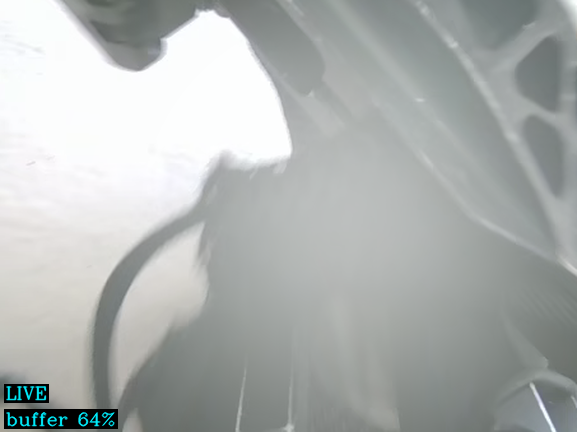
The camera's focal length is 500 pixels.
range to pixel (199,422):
59 mm.
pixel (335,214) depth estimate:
65 mm.
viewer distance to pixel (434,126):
59 mm.
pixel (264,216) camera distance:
68 mm.
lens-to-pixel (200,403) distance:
61 mm.
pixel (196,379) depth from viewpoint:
64 mm.
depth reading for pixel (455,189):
61 mm.
